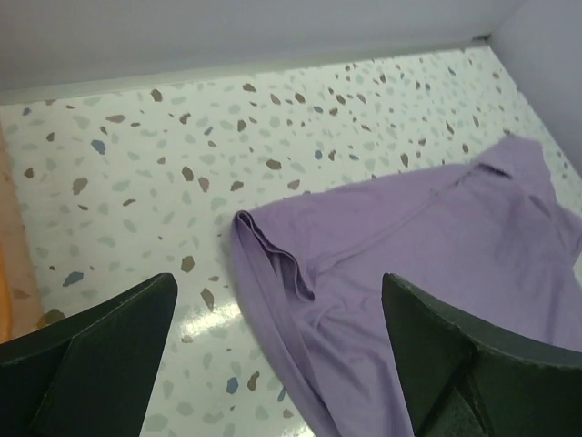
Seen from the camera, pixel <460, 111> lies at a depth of 652 mm.
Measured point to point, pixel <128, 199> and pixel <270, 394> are 262 mm apart.
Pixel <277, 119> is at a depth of 506 mm.
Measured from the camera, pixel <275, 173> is 471 mm away.
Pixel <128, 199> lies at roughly 396 mm from the camera.
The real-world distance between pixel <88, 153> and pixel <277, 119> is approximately 245 mm.
